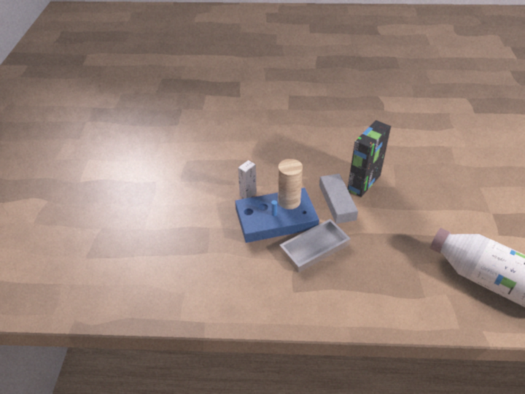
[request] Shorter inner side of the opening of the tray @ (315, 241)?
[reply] Around 3.6 cm.
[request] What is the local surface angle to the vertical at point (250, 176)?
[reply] Around 0°.
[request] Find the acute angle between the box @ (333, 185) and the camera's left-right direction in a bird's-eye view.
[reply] Around 78°.
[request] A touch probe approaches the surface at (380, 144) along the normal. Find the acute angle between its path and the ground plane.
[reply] Around 0°.
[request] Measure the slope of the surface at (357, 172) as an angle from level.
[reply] Around 90°.
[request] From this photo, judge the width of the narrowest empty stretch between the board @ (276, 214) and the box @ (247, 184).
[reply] Around 1.1 cm.
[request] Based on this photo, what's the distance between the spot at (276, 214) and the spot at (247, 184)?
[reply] Around 6.3 cm.
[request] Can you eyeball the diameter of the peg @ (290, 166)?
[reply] Around 3.1 cm.
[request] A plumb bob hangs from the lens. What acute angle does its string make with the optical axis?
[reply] Around 45°.
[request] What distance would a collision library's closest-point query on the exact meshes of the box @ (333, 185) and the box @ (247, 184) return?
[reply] Around 9.4 cm.
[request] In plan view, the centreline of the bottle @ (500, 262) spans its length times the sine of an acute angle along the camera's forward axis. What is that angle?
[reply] Around 37°.
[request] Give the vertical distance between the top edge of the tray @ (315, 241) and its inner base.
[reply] Around 0.9 cm.
